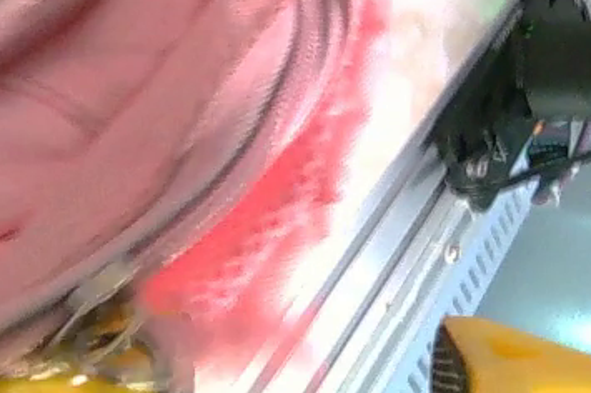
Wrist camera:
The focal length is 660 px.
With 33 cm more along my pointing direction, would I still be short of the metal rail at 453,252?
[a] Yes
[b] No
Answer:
b
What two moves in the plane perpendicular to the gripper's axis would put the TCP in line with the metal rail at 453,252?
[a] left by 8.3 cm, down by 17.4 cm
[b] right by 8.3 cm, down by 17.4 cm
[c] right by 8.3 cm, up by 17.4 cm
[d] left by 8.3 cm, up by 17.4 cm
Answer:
b
